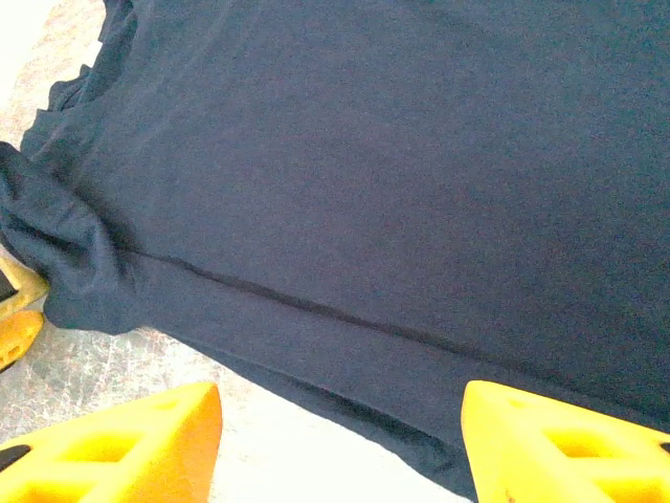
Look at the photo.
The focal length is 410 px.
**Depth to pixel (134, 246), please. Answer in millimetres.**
293

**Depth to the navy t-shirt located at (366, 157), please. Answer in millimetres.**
229

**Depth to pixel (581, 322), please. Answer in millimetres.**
165

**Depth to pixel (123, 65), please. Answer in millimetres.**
365

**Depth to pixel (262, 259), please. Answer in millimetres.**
242

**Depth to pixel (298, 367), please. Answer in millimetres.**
213

